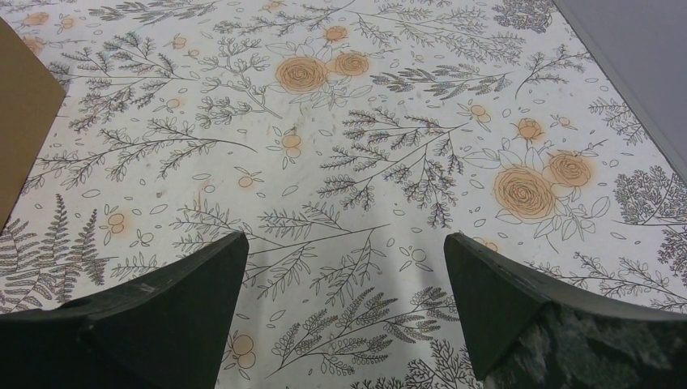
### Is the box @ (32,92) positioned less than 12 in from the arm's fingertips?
yes

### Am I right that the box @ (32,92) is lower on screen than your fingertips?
no

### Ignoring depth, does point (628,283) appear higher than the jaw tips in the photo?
no

